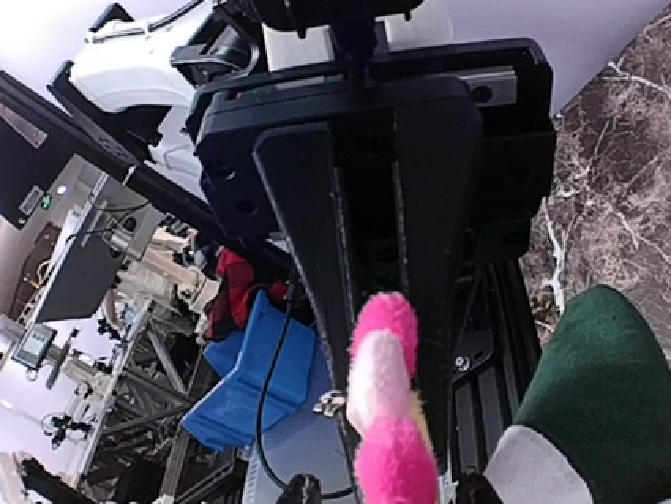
Point (150, 319) is more remote from the camera than point (185, 62) by 340.5 cm.
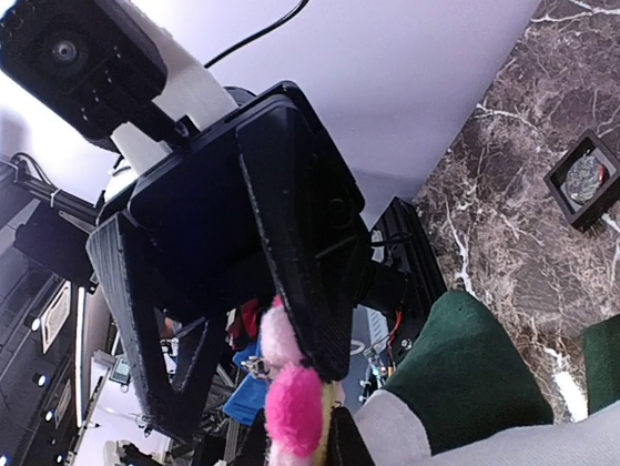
Point (62, 392) is more remote from the camera than point (95, 403) by 119.0 cm.
